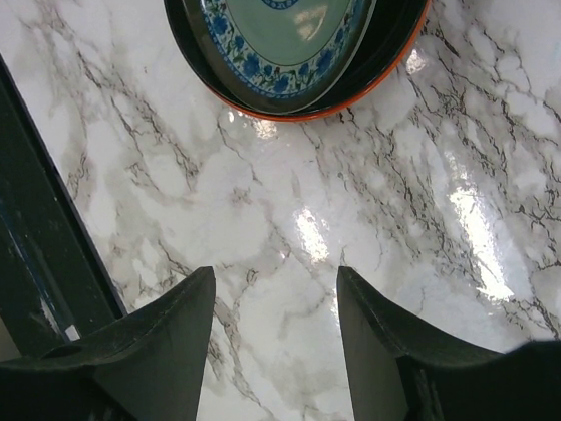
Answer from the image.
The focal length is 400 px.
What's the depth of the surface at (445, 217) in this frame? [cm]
25.0 cm.
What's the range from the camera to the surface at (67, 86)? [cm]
30.6 cm.
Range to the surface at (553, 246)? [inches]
9.3 in.
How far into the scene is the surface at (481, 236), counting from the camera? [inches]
9.7 in.
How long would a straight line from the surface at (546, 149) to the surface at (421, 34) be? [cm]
10.0 cm.
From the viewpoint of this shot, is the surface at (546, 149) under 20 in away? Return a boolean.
True
